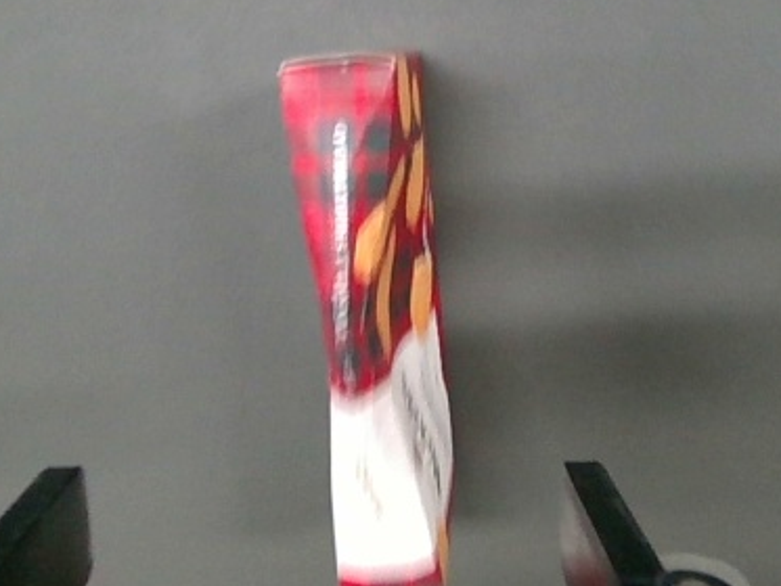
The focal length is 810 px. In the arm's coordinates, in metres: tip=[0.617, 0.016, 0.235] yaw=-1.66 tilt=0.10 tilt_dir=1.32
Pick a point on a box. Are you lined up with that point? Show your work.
Box: at (382, 325)
Where the gripper would land: (375, 310)
Offset right in the image ≈ 0.001 m
Offset up in the image ≈ -0.008 m
Image right, in the arm's axes = (cos(yaw), sin(yaw)) = (cos(-1.66), sin(-1.66)) = (-0.089, -0.996)
Image up, in the arm's axes = (-sin(yaw), cos(yaw)) = (0.996, -0.089)
Move = offset right × image right + offset up × image up = 0.001 × (-0.089, -0.996) + (-0.008) × (0.996, -0.089) = (-0.008, 0.000) m
New position = tip + move = (0.617, 0.016) + (-0.008, 0.000) = (0.609, 0.016) m
Length of the move = √((-0.008)² + 0.000²) = 0.008 m
Lined up (within 0.02 m)? 0.008 < 0.02, so yes
